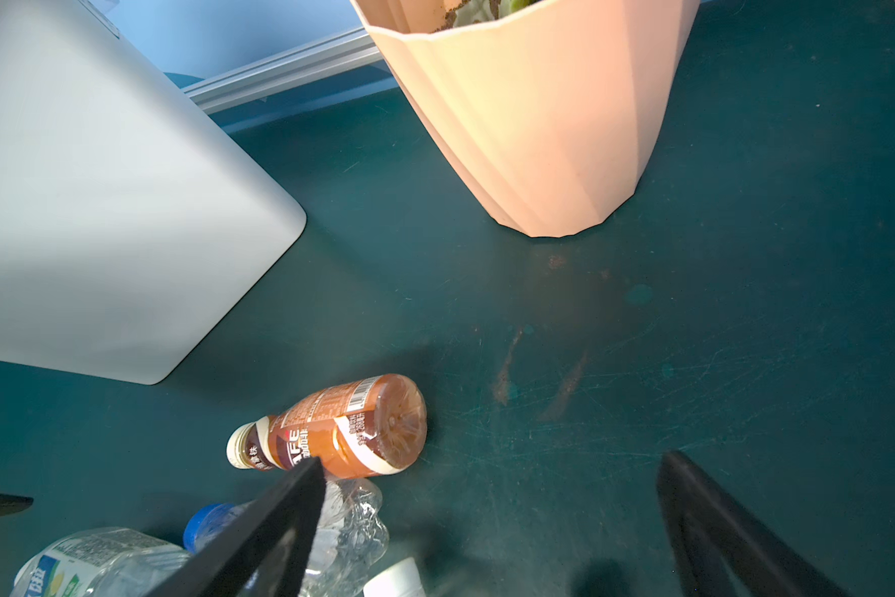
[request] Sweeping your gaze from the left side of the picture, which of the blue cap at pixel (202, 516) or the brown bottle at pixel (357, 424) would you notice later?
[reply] the brown bottle
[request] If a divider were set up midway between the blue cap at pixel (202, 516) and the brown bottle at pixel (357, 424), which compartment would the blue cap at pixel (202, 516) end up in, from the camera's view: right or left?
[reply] left
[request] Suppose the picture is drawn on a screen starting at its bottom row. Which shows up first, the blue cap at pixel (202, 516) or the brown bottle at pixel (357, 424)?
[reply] the blue cap
